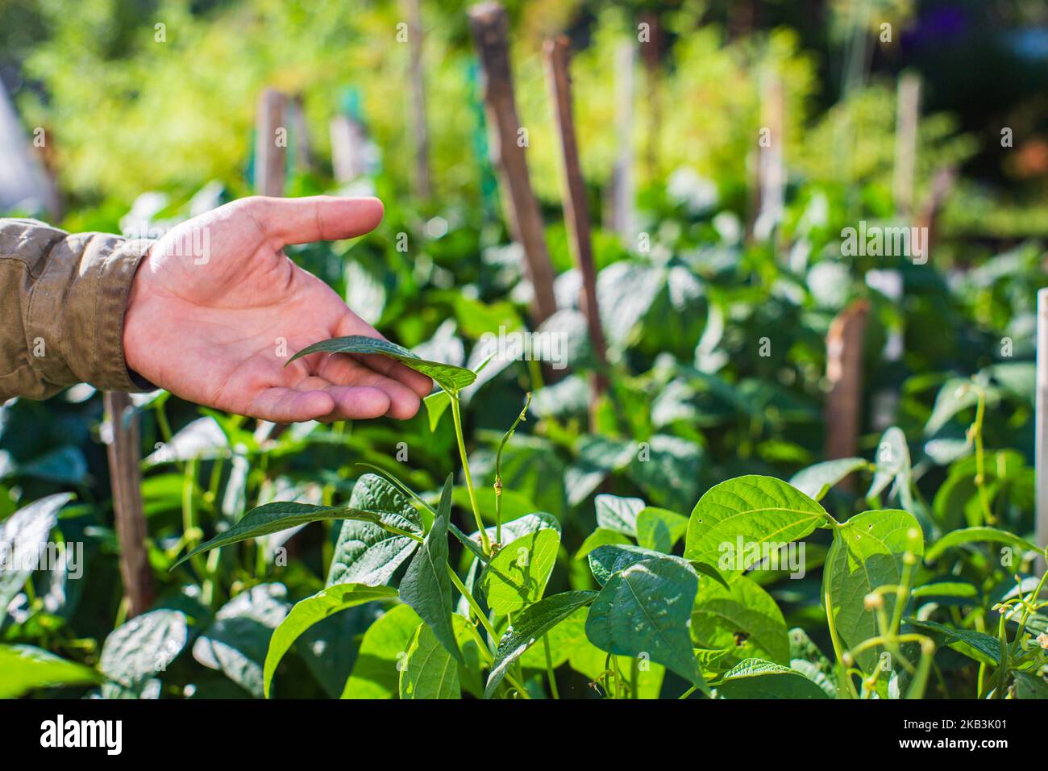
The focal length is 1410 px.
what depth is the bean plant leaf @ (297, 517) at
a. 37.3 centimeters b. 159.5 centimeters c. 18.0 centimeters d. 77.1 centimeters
d

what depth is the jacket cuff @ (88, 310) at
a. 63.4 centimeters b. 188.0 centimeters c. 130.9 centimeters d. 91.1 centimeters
d

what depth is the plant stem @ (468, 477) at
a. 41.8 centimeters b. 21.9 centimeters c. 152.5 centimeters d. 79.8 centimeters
d

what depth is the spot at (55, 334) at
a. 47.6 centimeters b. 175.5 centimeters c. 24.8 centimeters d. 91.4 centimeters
d

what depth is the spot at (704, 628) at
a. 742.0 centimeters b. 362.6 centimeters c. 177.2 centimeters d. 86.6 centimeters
d

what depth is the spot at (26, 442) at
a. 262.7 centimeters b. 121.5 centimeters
b

